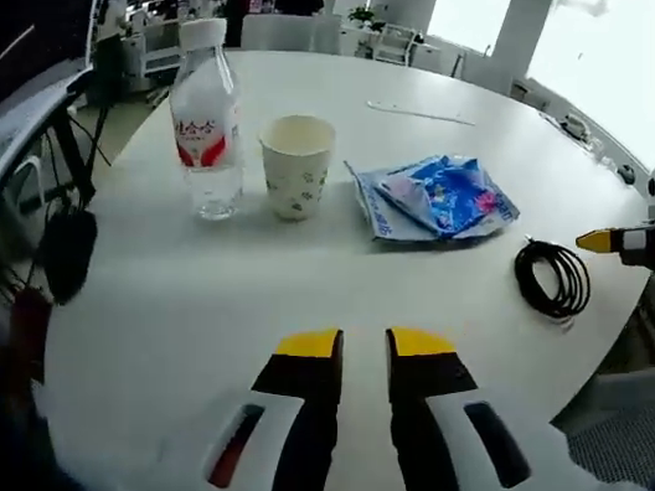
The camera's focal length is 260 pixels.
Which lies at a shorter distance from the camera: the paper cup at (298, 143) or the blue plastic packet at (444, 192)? the paper cup
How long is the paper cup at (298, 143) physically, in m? ~0.098 m
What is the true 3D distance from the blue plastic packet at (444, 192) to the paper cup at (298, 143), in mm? ~170 mm
